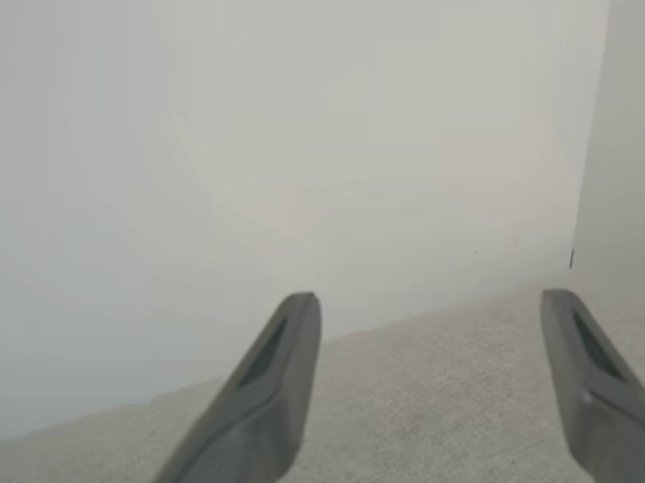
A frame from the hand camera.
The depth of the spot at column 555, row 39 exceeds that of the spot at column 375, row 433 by 26cm.
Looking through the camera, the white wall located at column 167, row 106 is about 41cm away.
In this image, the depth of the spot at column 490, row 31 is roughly 49cm.
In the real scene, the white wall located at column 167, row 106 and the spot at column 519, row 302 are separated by 28cm, point to point.
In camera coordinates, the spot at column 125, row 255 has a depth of 43cm.
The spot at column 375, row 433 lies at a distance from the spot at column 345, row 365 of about 7cm.
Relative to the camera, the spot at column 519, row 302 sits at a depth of 38cm.
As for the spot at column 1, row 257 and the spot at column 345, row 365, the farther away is the spot at column 1, row 257.
